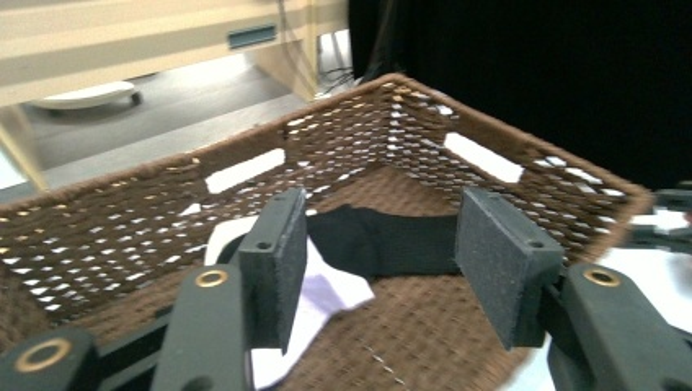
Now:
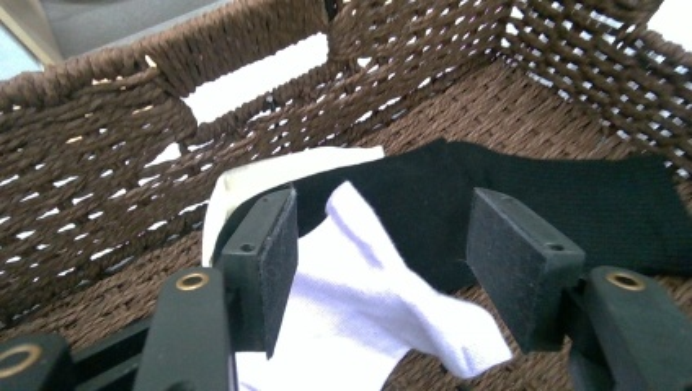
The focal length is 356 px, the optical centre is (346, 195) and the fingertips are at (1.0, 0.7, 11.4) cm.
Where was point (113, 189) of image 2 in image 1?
[161, 227]
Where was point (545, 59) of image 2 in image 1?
[411, 163]
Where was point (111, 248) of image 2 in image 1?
[142, 272]
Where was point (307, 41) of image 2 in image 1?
[271, 152]
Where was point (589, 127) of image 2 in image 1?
[440, 200]
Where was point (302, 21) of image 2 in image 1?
[270, 143]
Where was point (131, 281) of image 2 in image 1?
[155, 291]
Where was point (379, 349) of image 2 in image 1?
[311, 317]
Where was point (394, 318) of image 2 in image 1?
[318, 293]
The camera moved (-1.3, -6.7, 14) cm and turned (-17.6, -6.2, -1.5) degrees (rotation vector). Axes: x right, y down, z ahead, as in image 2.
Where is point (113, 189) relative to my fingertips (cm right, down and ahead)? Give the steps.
Match in image 1: (161, 227)
Lens distortion: small
With the camera's turn undone = (161, 227) rotated by (17.6, 6.2, 1.5) degrees = (205, 113)
Shift in x = 205 - 113 = 92 px
Pixels from centre = 205 - 346 = -141 px
Depth = (focal length * move right - pixels from centre * move ahead) / shift = (356 * (-1.3) - (-141) * 14) / 92 = (-462.8 - (-1974)) / 92 = 1511.2 / 92 = 16.4 cm
Right of the camera: about -10.9 cm
Down from the camera: about -0.3 cm
Offset = (right, down, depth) - fingertips = (-10.9, -0.3, 16.4) - (1.0, 0.7, 11.4) = (-11.9, -1.0, 5.0) cm
Between the fingers? no
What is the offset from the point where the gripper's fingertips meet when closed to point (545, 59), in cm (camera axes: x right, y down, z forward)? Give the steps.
Match in image 1: (411, 163)
Lens distortion: small
With the camera's turn undone = (411, 163) rotated by (17.6, 6.2, 1.5) degrees = (462, 46)
Shift in x = 462 - 545 = -83 px
Pixels from centre = 462 - 346 = 116 px
Depth = (focal length * move right - pixels from centre * move ahead) / shift = (356 * (-1.3) - 116 * 14) / (-83) = (-462.8 - 1624) / (-83) = -2086.8 / (-83) = 25.1 cm
Right of the camera: about 14.2 cm
Down from the camera: about -9.7 cm
Offset = (right, down, depth) - fingertips = (14.2, -9.7, 25.1) - (1.0, 0.7, 11.4) = (13.2, -10.4, 13.7) cm
Between the fingers? no
